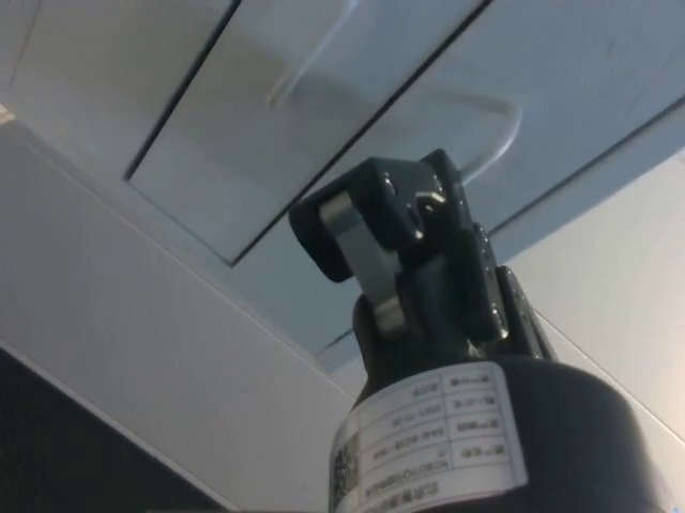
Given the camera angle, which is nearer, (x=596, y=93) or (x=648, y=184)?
(x=596, y=93)

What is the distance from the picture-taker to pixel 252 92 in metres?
0.32

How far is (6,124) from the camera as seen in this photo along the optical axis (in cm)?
127.3

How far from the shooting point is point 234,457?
148.2 centimetres

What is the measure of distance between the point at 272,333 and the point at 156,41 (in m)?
1.09

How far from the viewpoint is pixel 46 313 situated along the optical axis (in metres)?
1.40

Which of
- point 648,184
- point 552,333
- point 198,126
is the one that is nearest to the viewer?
point 198,126

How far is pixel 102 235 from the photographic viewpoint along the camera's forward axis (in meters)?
1.33

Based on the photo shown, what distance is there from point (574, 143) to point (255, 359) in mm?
1193

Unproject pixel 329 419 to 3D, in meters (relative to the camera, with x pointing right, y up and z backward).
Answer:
(-0.035, -0.334, -1.435)

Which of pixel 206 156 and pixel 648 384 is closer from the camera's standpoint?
pixel 206 156

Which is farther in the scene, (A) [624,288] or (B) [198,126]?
(A) [624,288]

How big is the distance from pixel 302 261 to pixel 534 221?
131 millimetres

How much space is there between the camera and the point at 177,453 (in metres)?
1.49

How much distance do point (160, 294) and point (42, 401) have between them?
35.5cm

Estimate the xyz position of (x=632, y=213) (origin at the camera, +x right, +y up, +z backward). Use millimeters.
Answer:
(550, 105, -1256)

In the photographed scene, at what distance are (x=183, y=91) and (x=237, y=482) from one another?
132.0cm

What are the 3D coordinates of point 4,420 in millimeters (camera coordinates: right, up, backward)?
(-694, -312, -1339)

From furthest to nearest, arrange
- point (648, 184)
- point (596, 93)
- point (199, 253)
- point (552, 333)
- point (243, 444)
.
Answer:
point (243, 444) > point (552, 333) > point (648, 184) > point (199, 253) > point (596, 93)

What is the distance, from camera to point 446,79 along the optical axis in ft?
0.91

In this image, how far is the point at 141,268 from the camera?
1350 mm

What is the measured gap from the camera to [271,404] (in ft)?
4.70

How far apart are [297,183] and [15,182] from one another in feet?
3.83
